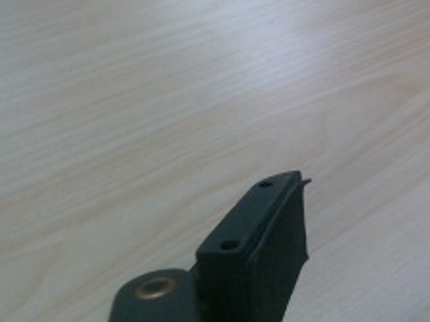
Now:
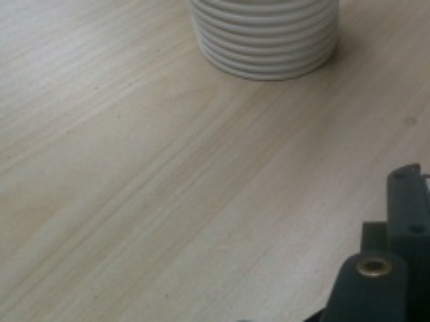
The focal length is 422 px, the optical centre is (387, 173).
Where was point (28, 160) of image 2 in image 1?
[399, 60]
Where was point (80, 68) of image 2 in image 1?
[424, 14]
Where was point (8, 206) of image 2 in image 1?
[390, 82]
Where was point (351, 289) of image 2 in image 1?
on the gripper
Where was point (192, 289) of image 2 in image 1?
out of view
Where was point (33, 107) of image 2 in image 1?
[399, 32]
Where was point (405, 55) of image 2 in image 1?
out of view
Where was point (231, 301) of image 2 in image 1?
out of view
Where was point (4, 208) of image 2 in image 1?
[388, 83]
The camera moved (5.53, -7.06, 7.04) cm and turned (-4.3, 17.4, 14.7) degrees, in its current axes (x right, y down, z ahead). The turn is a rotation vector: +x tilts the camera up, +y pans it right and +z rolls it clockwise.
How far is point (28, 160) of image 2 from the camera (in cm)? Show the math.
In image 1: (399, 60)
Lens distortion: too large to triangulate
Depth by eye ≈ 16.5 cm
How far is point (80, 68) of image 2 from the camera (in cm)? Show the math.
In image 1: (424, 14)
Lens distortion: small
With the camera's turn undone = (424, 14) rotated by (4.3, -17.4, -14.7) degrees = (245, -17)
Parallax in x = 245 − 80 = 165 px
Pixels from centre = 245 − 387 = -142 px
Depth = (focal length × move right − pixels from centre × move ahead) / parallax = (422 × 5.53 − (-142) × 7.04) / 165 = (2333.66 − (-999.68)) / 165 = 3333.34 / 165 = 20.2 cm
